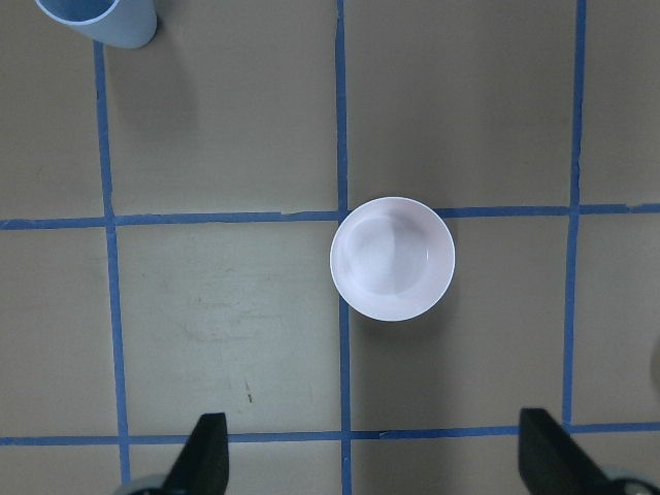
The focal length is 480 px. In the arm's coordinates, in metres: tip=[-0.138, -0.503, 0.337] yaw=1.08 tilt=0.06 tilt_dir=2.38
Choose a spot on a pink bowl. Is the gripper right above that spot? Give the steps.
Pink bowl: at (392, 258)
Going straight down, the gripper lands at: (343, 292)
Offset right in the picture ≈ 0.052 m
Offset up in the picture ≈ 0.029 m
Picture right, in the arm's axes = (cos(yaw), sin(yaw)) = (cos(1.08), sin(1.08)) = (0.471, 0.882)
Picture up, in the arm's axes = (-sin(yaw), cos(yaw)) = (-0.882, 0.471)
Move = offset right · picture right + offset up · picture up = 0.052 · (0.471, 0.882) + 0.029 · (-0.882, 0.471) = (-0.001, 0.060) m
Goal = tip + move = (-0.138, -0.503) + (-0.001, 0.060) = (-0.139, -0.443) m
Length of the move = √((-0.001)² + 0.060²) = 0.060 m
Lined up (within 0.02 m)? 0.060 ≥ 0.02, so no
